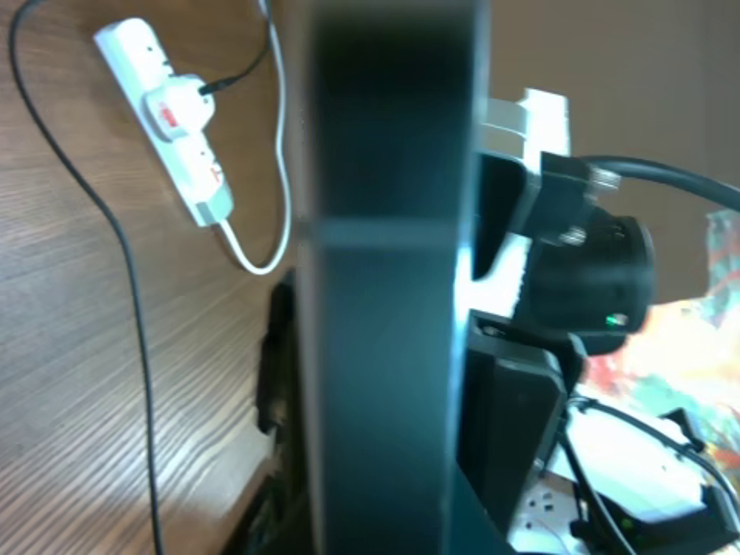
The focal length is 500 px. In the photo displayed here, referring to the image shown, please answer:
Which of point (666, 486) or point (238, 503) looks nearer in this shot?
point (666, 486)

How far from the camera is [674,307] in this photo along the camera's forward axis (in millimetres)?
2264

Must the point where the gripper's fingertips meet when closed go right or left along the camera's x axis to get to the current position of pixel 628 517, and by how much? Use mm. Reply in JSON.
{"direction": "right", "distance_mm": 183}

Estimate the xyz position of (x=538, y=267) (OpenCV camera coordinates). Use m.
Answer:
(0.071, -0.004, 0.207)

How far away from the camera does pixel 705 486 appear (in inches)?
12.67

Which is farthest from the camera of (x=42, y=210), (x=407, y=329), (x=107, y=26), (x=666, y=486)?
(x=107, y=26)

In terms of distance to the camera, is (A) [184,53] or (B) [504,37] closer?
(A) [184,53]

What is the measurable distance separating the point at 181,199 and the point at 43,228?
0.166 meters

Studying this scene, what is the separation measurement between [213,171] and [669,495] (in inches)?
19.93

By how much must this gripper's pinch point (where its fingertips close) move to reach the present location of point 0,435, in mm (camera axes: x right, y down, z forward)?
(-239, 67, 233)

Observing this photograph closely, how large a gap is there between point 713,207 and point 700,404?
2004mm

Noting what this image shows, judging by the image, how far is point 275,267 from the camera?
0.699 m

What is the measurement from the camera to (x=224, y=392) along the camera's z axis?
21.78 inches

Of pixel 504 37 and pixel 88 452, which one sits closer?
pixel 88 452

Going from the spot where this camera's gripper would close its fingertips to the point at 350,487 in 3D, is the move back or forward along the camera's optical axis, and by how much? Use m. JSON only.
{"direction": "back", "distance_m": 0.036}

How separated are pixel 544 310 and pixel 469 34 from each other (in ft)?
0.591

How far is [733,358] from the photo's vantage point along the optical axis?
2.264 m

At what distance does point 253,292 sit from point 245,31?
1.230ft

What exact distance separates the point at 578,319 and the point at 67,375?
360mm

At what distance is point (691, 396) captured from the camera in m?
2.351

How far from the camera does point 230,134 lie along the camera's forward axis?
2.101 ft

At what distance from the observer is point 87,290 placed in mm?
404

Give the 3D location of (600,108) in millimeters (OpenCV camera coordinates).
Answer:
(375, -275, 790)

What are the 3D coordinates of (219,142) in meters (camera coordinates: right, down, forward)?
(-0.181, -0.164, 0.615)

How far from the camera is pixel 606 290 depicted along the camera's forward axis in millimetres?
204

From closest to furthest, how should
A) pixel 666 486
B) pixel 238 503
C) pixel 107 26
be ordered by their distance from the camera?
pixel 666 486, pixel 107 26, pixel 238 503

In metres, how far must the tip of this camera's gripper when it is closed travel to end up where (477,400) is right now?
0.040
